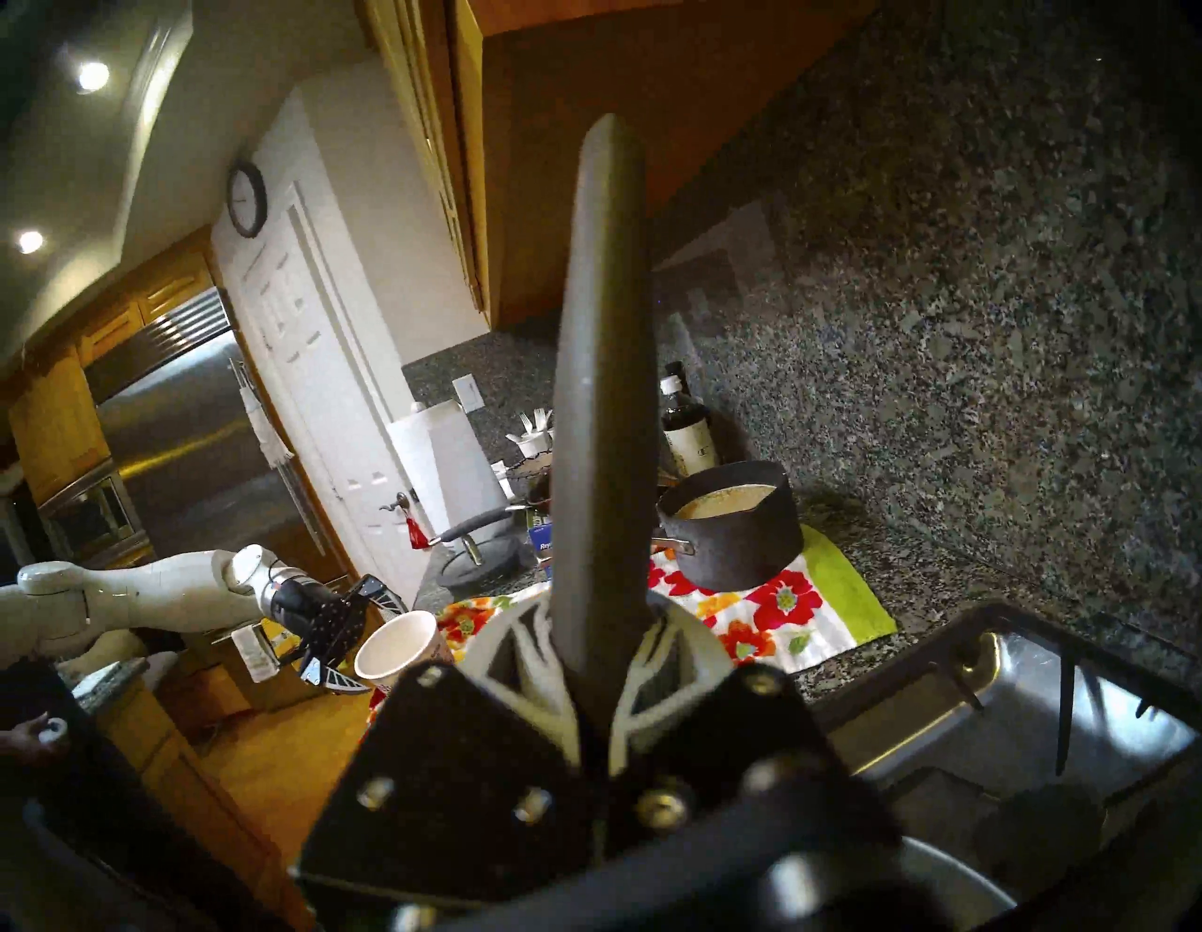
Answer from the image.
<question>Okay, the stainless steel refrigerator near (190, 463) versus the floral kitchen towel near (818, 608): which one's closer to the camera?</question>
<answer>the floral kitchen towel</answer>
